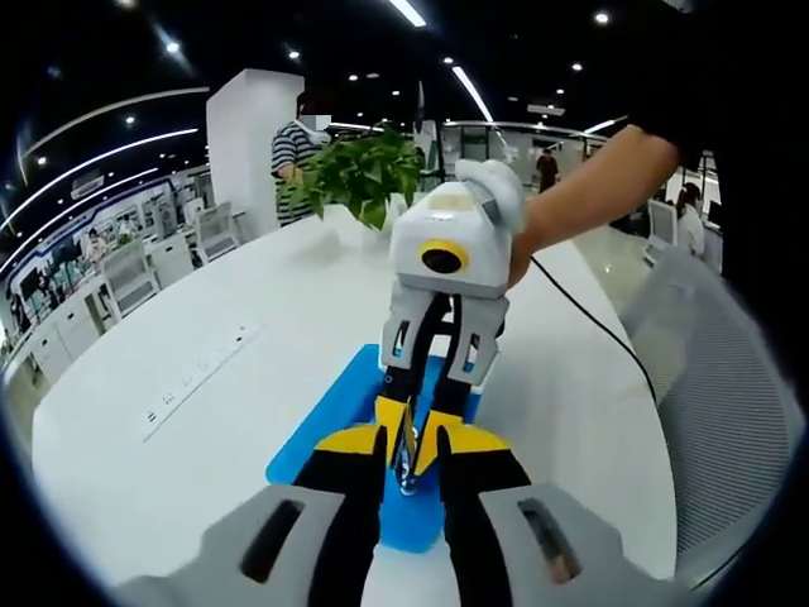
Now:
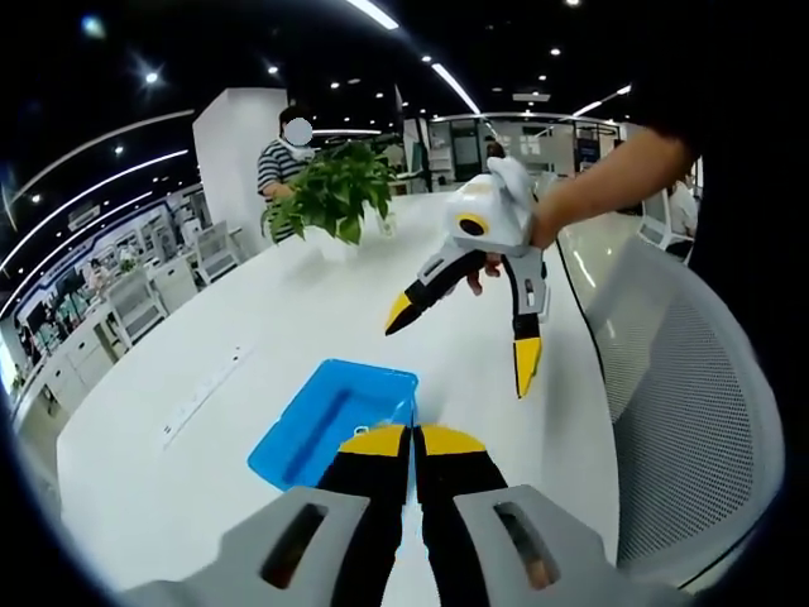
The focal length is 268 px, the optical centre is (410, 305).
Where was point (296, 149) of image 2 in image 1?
[313, 133]
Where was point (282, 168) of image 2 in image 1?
[298, 150]
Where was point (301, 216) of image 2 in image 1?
[322, 194]
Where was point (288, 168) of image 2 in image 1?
[304, 151]
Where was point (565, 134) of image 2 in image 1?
[575, 150]
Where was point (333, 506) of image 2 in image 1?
on the gripper
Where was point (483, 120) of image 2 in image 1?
[494, 129]
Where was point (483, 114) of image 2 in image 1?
[495, 122]
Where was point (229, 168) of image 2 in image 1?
[238, 150]
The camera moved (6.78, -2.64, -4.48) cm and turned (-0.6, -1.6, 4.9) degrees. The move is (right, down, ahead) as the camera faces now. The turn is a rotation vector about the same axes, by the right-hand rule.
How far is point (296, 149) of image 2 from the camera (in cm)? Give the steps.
Match in image 1: (313, 133)
Lens distortion: too large to triangulate
Depth by eye: about 127.6 cm
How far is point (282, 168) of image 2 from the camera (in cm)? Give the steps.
Match in image 1: (298, 150)
Lens distortion: too large to triangulate
Depth by eye: about 127.8 cm
